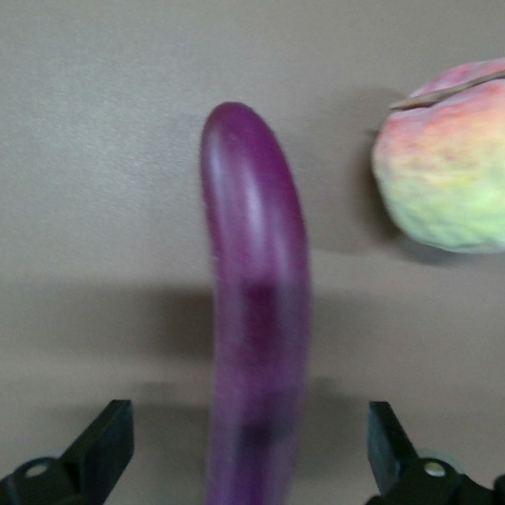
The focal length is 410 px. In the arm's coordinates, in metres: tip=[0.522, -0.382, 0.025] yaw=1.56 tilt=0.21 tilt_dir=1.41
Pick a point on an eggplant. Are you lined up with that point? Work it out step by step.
Eggplant: pixel (258, 347)
Going straight down, the gripper lands at: (251, 411)
Error right in the image ~ 0.003 m
Error up in the image ~ 0.027 m
Image right, in the arm's axes = (cos(yaw), sin(yaw)) = (cos(1.56), sin(1.56)) = (0.011, 1.000)
Image up, in the arm's axes = (-sin(yaw), cos(yaw)) = (-1.000, 0.011)
Move = error right * image right + error up * image up = 0.003 * (0.011, 1.000) + 0.027 * (-1.000, 0.011) = (-0.027, 0.003) m
Goal = tip + move = (0.522, -0.382) + (-0.027, 0.003) = (0.495, -0.379) m
Distance to move = sqrt((-0.027)**2 + 0.003**2) = 0.027 m
Lined up (within 0.02 m)? 0.027 >= 0.02, so no
